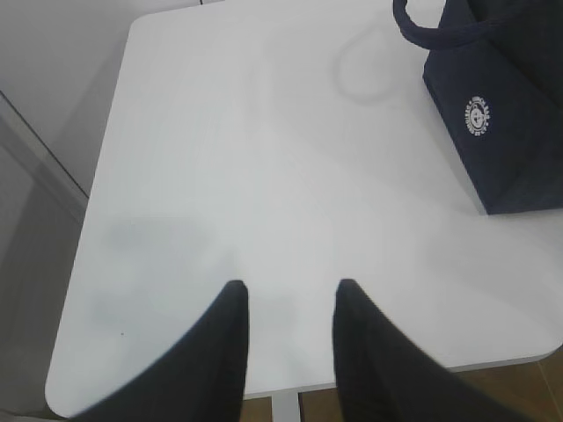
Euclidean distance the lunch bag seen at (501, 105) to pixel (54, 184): 753 millimetres
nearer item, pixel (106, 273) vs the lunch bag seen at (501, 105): the lunch bag seen at (501, 105)
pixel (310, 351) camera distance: 345 millimetres
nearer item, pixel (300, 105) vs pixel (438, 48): pixel (438, 48)
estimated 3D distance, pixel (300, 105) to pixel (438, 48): 208 millimetres
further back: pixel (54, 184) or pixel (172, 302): pixel (54, 184)
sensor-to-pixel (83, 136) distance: 807 millimetres
